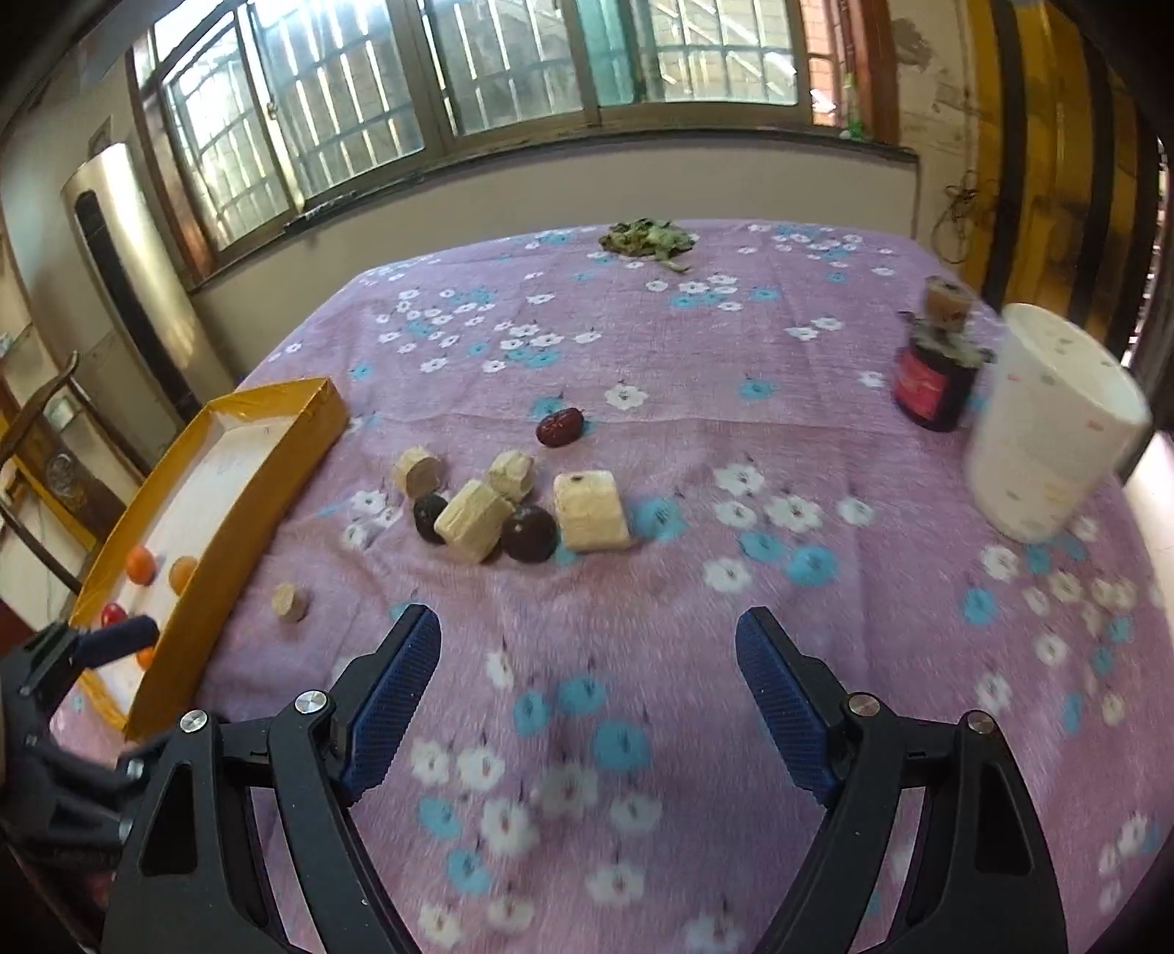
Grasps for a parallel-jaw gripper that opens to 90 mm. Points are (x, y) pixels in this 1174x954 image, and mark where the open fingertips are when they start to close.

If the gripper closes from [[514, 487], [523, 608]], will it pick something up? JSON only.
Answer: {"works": false, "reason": "misses"}

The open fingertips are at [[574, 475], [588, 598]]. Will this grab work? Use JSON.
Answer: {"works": true}

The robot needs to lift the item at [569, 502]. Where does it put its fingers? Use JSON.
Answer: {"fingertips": [[542, 534], [652, 522]]}

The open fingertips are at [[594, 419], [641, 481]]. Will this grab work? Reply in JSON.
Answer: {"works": false, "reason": "slips"}

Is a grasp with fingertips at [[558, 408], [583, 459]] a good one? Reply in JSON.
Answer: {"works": true}

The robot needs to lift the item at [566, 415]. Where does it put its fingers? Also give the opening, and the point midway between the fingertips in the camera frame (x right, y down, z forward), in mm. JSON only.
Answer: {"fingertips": [[553, 405], [580, 466]], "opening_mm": 61, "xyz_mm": [-10, -33, 266]}

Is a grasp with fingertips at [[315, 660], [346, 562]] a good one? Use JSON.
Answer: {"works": false, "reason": "misses"}

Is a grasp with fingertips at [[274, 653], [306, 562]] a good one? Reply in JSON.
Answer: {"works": true}

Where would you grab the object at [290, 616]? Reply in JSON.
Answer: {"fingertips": [[272, 634], [312, 577]]}

